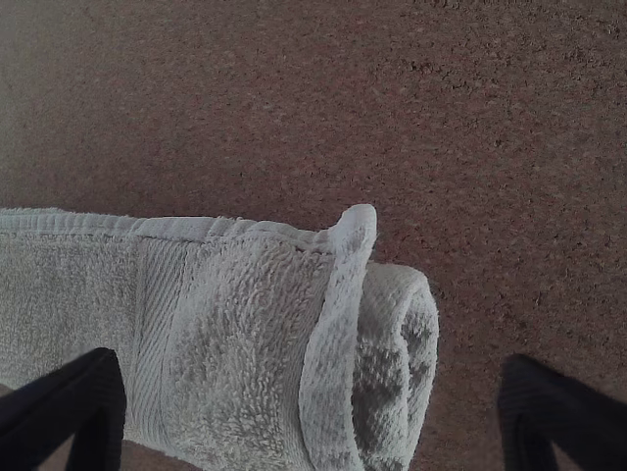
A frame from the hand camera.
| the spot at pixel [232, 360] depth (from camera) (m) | 0.133 |
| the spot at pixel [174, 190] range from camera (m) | 0.196 |
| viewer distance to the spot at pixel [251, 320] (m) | 0.131 |
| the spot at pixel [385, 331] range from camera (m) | 0.129 |
